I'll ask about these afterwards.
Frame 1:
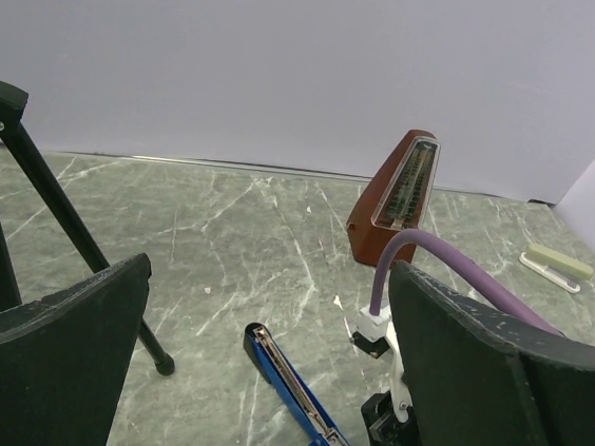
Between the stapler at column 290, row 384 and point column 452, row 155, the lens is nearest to the stapler at column 290, row 384.
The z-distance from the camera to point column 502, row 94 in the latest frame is 77.6 cm.
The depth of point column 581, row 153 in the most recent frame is 89.9 cm.
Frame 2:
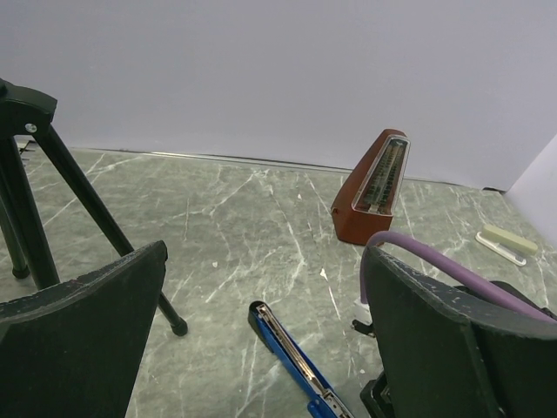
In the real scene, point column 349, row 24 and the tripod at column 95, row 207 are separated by 56.0 cm, point to point.
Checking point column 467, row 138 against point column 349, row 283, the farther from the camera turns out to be point column 467, row 138.
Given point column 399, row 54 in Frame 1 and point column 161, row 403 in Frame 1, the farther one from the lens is point column 399, row 54 in Frame 1.
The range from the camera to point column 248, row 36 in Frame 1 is 63.5 cm.
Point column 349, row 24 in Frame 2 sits 61.8 cm from the camera.
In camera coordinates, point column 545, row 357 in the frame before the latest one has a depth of 6.3 cm.
